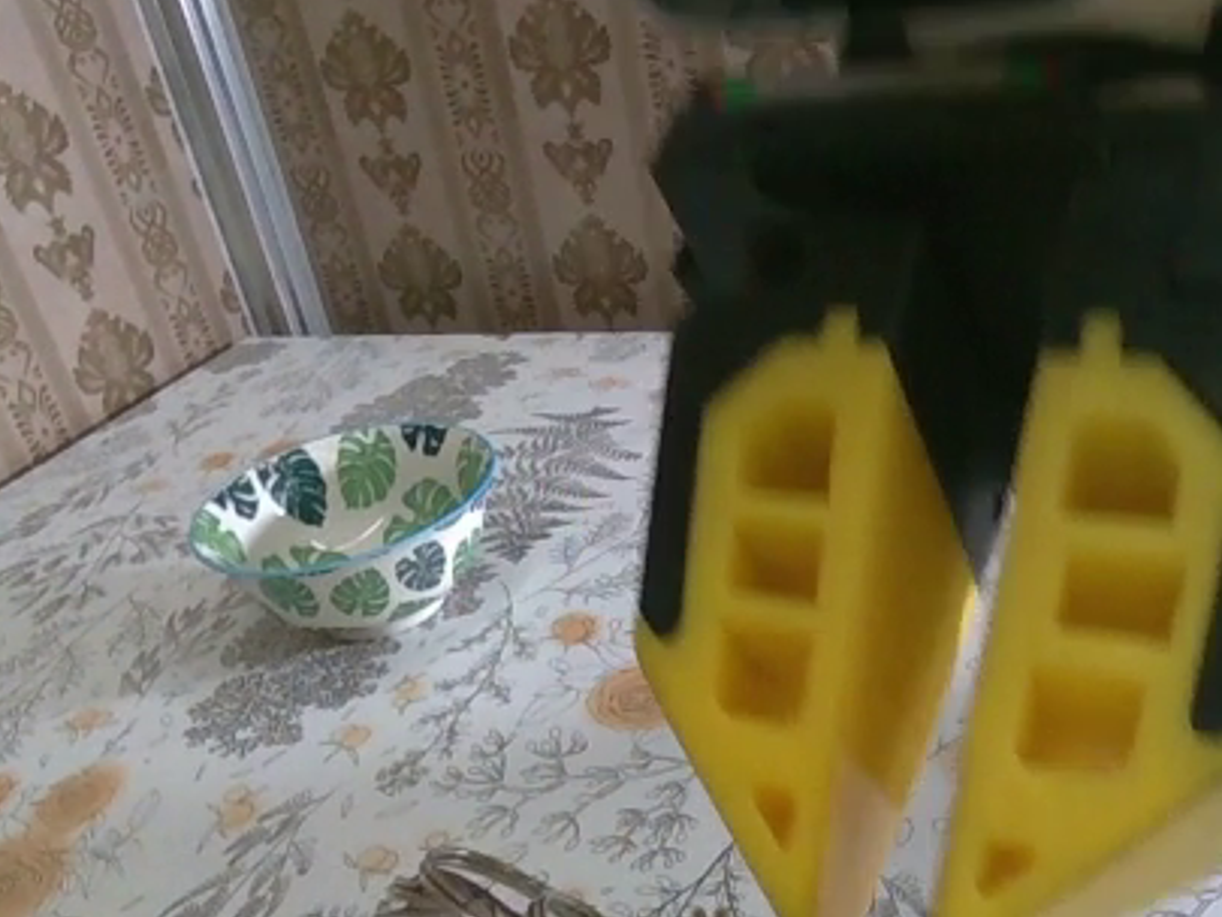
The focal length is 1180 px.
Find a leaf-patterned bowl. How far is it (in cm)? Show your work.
Position in the image: (285, 520)
Edge pixels: (198, 555), (485, 514)
Size in pixels = √((485 − 198)² + (555 − 514)²) = 290 px
True size ≈ 11.2 cm
Depth = focal length × true size / size in pixels = 1180 × 11.2 / 290 = 45.6 cm
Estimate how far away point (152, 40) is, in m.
0.756
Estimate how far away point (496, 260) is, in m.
0.801
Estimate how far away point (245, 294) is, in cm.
85.0
